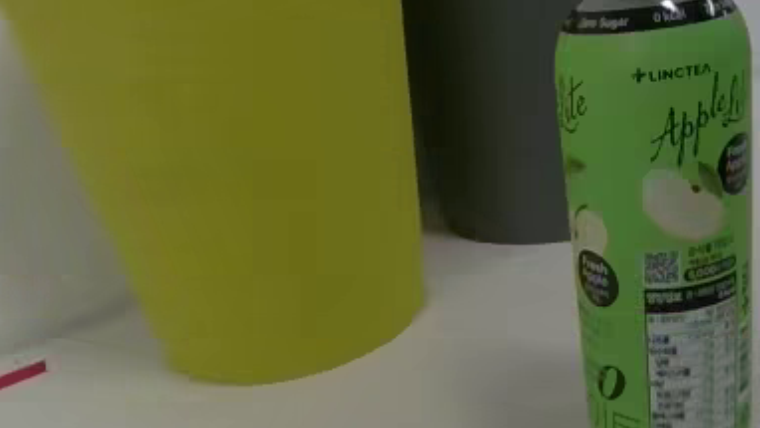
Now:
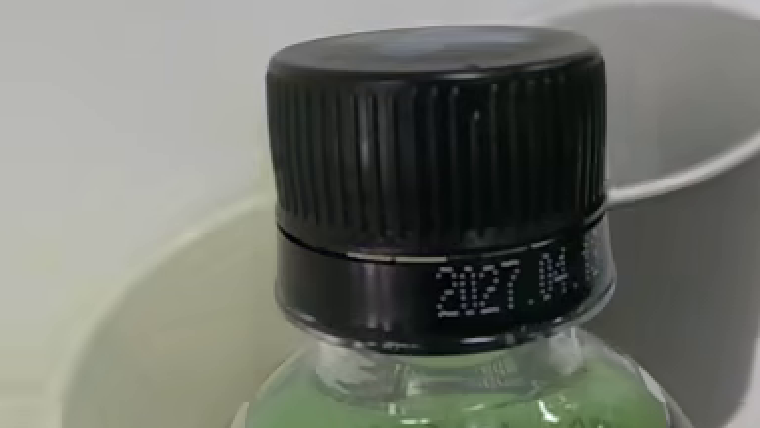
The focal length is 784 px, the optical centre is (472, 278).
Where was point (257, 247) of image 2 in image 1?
out of view
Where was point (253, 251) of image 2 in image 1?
out of view
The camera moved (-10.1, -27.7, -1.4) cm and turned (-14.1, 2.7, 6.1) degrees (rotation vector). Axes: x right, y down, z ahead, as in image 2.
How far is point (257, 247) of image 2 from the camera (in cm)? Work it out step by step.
Match in image 1: out of view, so can't triangulate
Depth by eye: about 41.3 cm
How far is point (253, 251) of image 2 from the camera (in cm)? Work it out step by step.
Match in image 1: out of view, so can't triangulate
Depth by eye: about 41.3 cm
